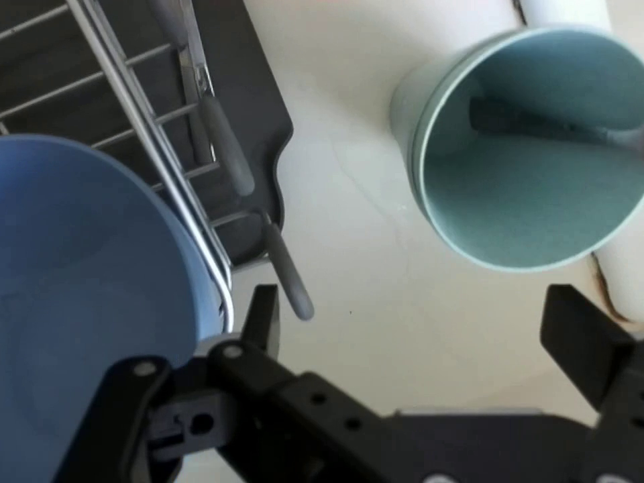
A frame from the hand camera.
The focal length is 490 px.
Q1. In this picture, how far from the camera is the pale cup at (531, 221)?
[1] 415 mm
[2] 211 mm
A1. [2] 211 mm

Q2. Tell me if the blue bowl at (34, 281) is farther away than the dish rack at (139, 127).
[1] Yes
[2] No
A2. [1] Yes

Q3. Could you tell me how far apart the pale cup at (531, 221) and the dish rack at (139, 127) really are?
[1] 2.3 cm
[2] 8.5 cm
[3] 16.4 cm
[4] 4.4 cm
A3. [3] 16.4 cm

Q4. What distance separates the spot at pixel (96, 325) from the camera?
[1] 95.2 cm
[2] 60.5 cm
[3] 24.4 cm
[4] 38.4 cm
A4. [3] 24.4 cm

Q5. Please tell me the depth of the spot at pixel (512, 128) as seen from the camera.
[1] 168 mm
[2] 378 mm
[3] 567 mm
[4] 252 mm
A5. [4] 252 mm

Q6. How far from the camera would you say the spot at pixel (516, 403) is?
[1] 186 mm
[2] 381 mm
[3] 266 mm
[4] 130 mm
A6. [2] 381 mm

